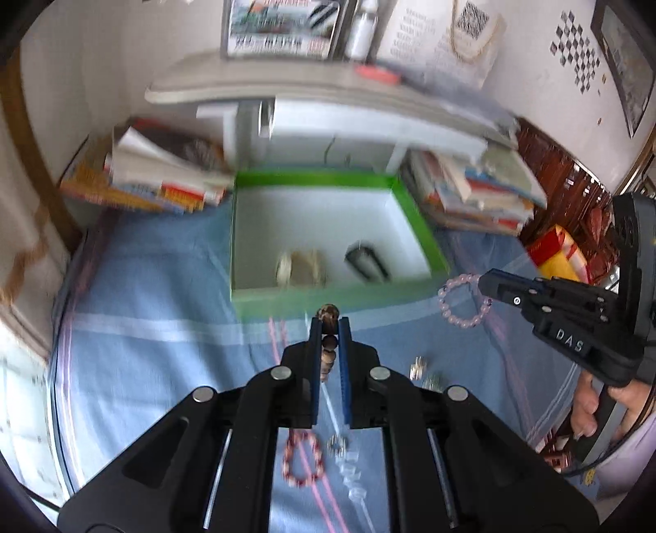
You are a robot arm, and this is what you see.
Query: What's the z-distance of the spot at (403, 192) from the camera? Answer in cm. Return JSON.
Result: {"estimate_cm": 40.5}
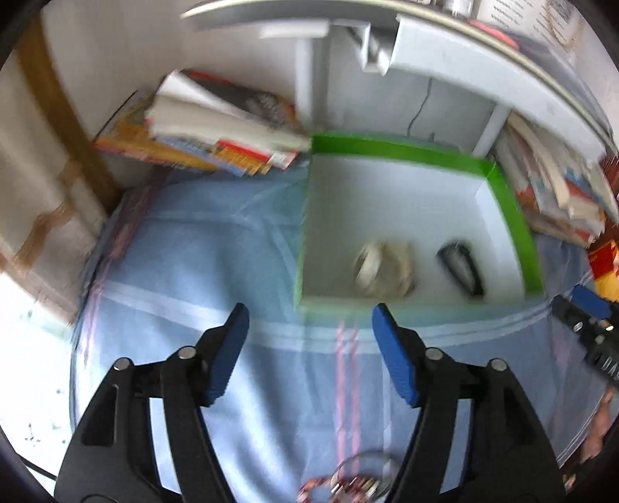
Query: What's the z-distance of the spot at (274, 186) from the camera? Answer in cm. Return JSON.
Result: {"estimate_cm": 30.9}
